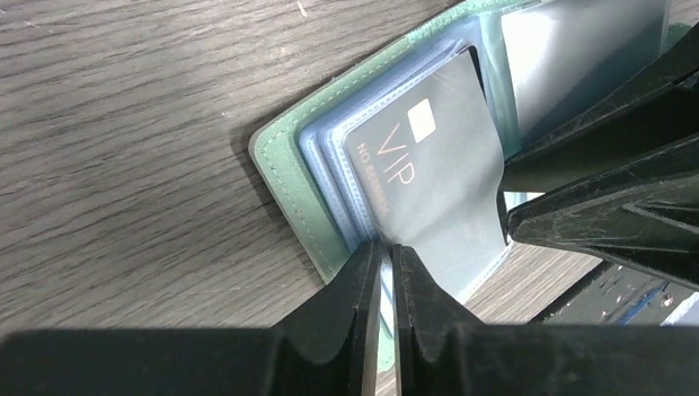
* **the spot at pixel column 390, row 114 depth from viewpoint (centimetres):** 13.2
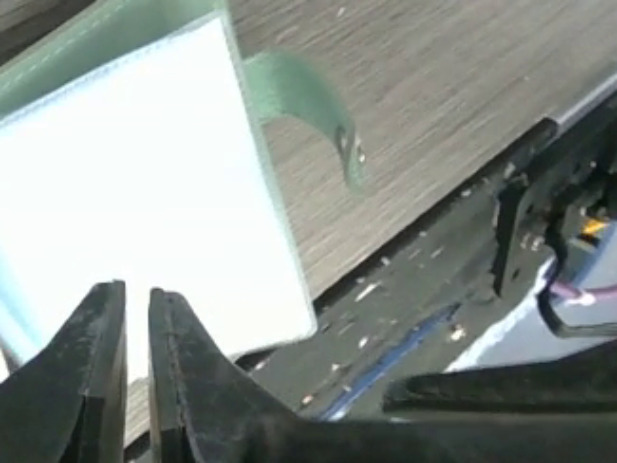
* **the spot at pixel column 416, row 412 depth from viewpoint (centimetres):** 14.6
